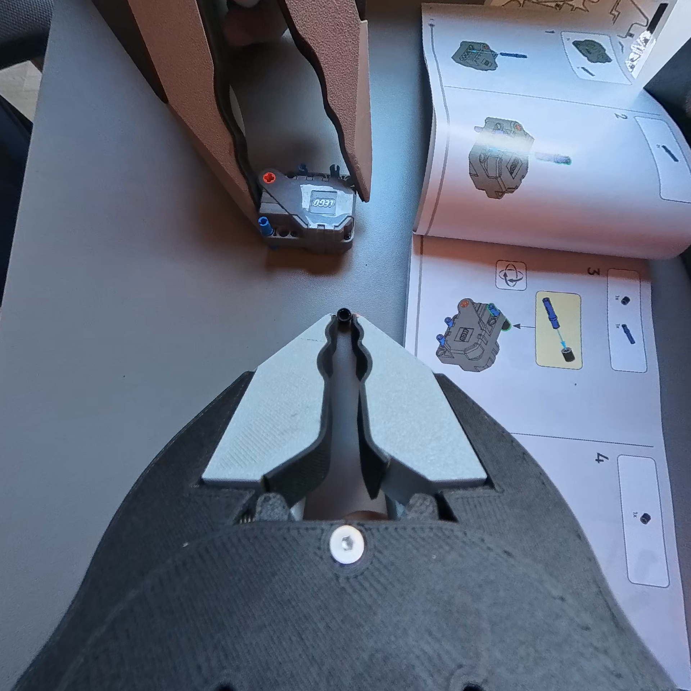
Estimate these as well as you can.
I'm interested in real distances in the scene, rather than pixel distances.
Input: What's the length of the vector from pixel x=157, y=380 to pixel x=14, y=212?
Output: 17 cm
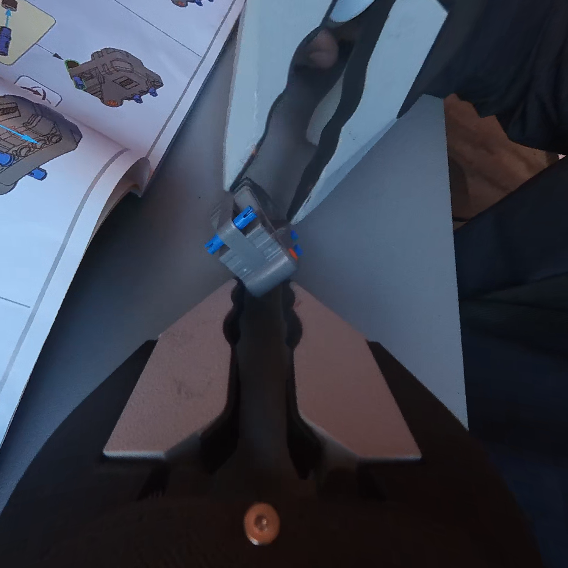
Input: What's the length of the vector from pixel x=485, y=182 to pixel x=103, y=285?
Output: 240 cm
